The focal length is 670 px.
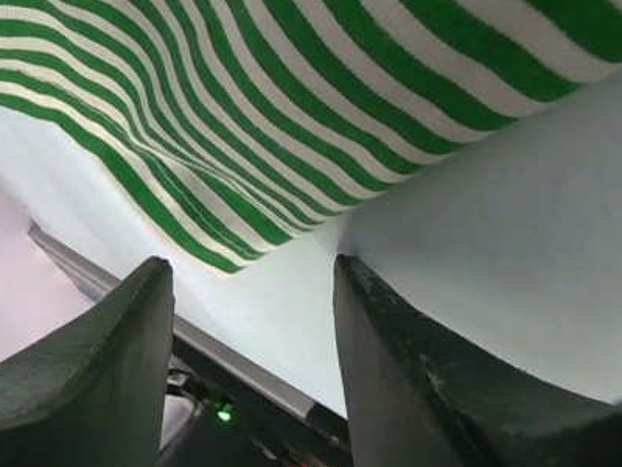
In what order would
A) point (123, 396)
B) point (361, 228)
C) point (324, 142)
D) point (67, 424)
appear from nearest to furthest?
point (67, 424) < point (123, 396) < point (324, 142) < point (361, 228)

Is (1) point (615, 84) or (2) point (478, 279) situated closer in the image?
(1) point (615, 84)

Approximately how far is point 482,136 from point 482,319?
50 mm

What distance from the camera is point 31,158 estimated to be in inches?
12.38

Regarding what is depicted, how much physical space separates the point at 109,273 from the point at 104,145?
0.27m

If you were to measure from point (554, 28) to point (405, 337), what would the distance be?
4.8 cm

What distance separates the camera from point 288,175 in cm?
12.2

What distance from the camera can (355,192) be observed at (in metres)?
0.11

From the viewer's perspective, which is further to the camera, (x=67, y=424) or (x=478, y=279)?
(x=478, y=279)

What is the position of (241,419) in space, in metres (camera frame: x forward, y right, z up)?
(0.352, -0.037, -0.096)

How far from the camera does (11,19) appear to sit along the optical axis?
133 millimetres

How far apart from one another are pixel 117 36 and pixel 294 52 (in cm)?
5.0

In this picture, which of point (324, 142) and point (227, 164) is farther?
point (227, 164)

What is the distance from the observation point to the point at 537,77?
2.89 inches

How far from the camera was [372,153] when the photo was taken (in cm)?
10.2

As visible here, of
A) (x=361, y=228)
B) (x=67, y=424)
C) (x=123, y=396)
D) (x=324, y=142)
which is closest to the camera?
(x=67, y=424)

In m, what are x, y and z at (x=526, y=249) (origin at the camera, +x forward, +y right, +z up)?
(0.102, 0.032, -0.002)

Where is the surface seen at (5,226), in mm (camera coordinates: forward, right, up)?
(560, -265, 6)

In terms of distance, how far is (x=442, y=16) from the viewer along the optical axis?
7.3 centimetres

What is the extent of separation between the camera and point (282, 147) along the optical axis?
116mm

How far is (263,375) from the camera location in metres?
0.32

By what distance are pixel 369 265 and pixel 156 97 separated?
57 mm

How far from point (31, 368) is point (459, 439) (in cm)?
5.3
